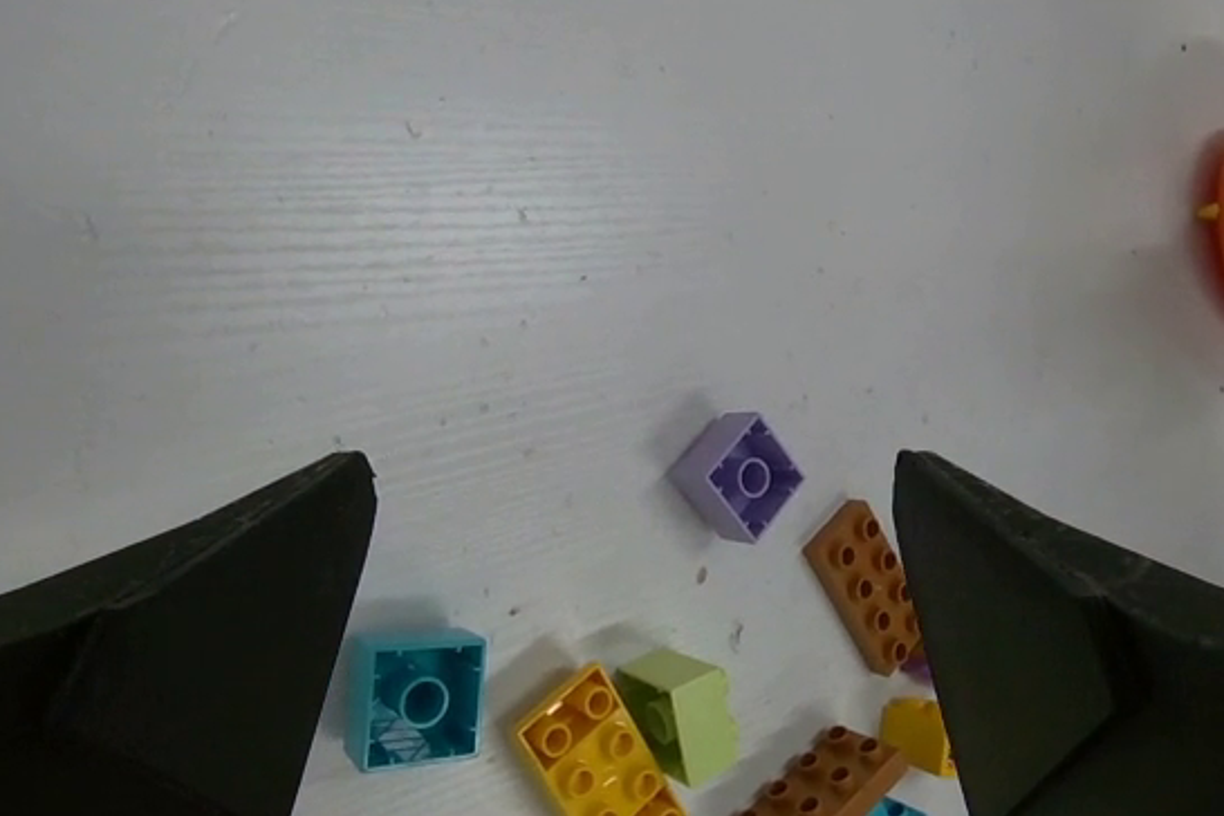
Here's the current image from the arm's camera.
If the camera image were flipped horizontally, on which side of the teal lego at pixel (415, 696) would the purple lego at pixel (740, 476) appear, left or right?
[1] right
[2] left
[2] left

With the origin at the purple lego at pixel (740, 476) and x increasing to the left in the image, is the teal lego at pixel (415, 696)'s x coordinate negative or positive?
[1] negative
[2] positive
[2] positive

